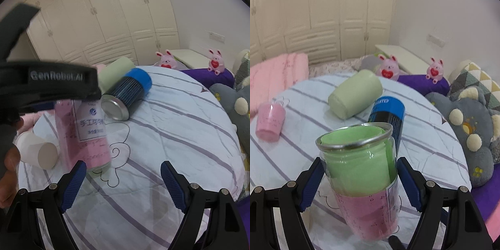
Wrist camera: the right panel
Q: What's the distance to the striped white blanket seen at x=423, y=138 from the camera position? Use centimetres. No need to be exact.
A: That's 25 cm.
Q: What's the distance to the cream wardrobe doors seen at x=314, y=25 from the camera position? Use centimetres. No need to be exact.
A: That's 112 cm.
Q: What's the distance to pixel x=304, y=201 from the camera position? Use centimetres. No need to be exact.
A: That's 6 cm.
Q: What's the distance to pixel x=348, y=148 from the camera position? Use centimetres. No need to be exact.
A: That's 8 cm.
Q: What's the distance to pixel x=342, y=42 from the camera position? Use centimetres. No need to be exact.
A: That's 149 cm.
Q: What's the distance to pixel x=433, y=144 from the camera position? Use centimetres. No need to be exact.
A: That's 25 cm.
